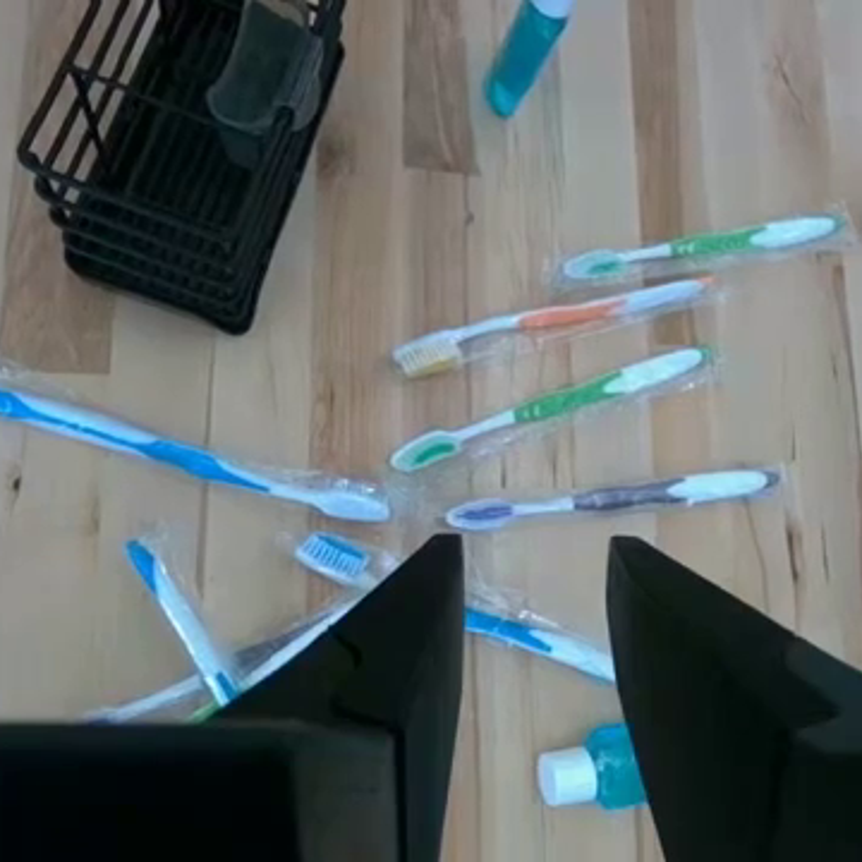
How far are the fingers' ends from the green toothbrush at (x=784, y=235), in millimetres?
About 395 millimetres
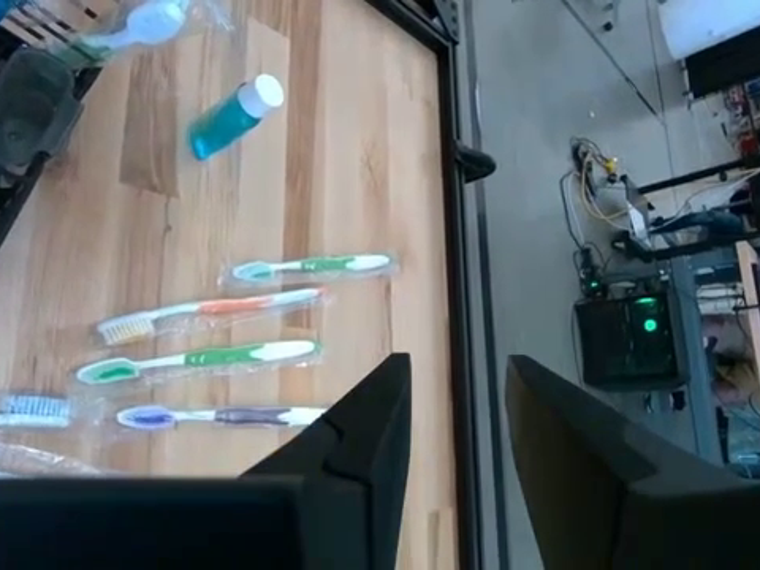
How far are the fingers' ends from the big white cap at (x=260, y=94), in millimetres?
About 284 millimetres
